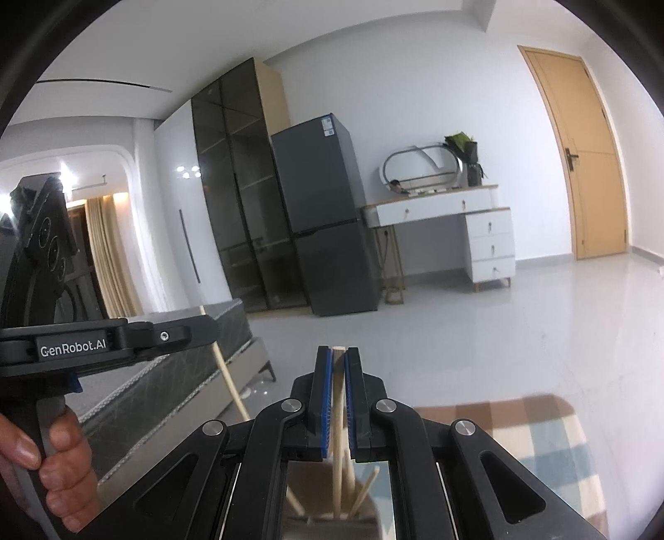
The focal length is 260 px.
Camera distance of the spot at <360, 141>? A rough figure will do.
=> about 190 centimeters
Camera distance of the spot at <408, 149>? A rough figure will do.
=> about 176 centimeters
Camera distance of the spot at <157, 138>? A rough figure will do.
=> about 192 centimeters
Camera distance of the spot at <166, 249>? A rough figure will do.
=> about 222 centimeters
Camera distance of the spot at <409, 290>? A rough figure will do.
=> about 200 centimeters
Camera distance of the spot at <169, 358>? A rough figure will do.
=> about 68 centimeters
